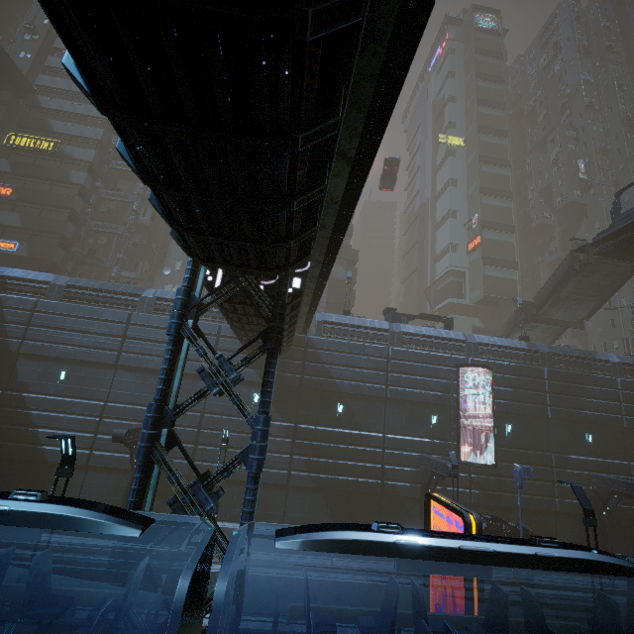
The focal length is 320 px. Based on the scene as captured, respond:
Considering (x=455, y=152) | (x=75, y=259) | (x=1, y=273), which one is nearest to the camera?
(x=1, y=273)

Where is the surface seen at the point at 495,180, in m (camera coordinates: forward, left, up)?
(49.94, -28.17, 21.46)

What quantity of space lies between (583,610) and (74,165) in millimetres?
52419

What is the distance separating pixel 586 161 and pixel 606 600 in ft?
215

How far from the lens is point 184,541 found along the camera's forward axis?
15.8 m

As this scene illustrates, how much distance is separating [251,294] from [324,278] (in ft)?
12.2

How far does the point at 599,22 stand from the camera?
59219mm

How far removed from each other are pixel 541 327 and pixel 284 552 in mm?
29921

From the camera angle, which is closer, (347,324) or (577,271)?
(347,324)

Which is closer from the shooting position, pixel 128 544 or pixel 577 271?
pixel 128 544

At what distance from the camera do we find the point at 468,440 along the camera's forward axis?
2205 cm

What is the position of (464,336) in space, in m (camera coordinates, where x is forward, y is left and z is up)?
(24.62, -11.43, -1.50)

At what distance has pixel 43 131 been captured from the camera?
116 ft

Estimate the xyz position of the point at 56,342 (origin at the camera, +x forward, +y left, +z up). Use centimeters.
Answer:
(2041, 1674, -163)

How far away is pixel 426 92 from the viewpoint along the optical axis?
7006 cm

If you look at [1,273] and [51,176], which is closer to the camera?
[1,273]

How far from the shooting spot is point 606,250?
22938 millimetres

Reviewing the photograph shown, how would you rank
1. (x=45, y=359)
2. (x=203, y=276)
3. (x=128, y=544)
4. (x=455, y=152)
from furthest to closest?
(x=455, y=152)
(x=45, y=359)
(x=203, y=276)
(x=128, y=544)

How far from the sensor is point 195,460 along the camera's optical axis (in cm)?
1955

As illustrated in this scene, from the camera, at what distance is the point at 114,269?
32.6 meters

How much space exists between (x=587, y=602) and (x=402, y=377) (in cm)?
1335

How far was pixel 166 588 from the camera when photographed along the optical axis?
11.8 m

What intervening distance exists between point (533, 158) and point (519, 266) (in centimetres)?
2769
